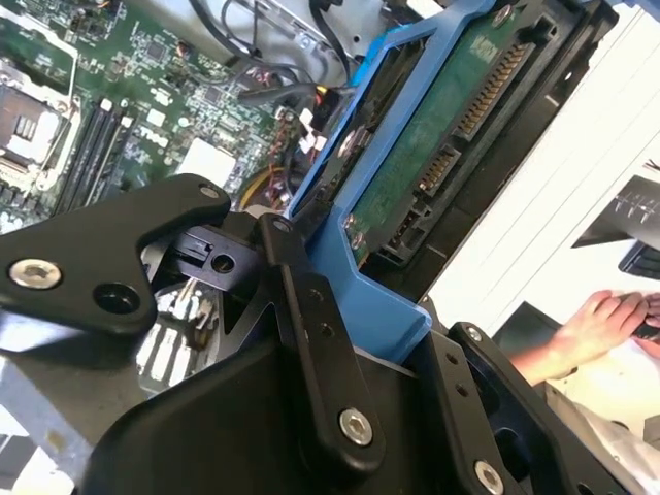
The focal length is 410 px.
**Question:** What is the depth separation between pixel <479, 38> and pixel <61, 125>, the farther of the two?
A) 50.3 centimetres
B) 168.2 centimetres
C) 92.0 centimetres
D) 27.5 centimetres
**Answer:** D

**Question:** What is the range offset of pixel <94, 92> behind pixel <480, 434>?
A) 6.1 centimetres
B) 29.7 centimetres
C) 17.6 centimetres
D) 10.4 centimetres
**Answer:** B

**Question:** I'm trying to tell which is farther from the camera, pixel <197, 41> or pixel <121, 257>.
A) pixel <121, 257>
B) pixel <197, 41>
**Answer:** B

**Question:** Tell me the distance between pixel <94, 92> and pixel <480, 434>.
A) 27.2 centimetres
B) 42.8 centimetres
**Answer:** B

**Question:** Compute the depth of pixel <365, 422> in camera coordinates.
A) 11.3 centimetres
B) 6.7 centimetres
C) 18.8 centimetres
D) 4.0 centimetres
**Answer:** B

